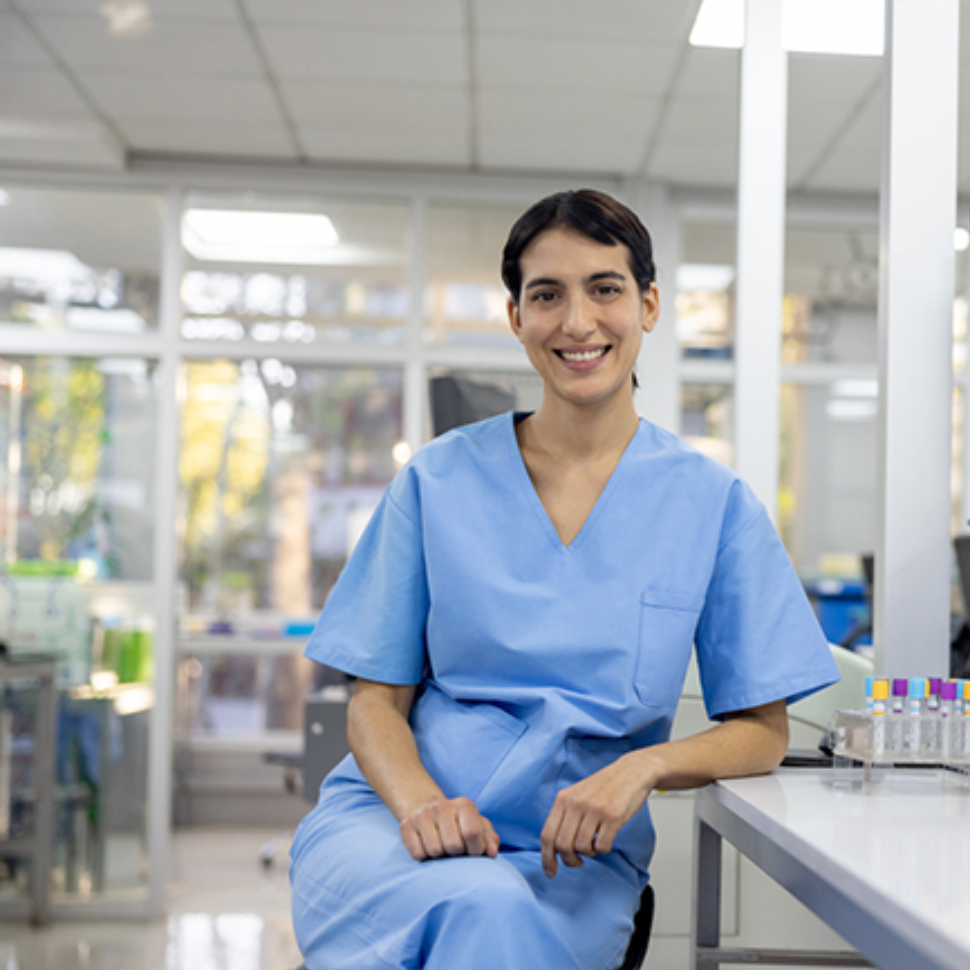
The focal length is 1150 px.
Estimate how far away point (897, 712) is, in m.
1.237
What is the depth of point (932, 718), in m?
1.237
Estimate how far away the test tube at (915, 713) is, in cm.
123.8
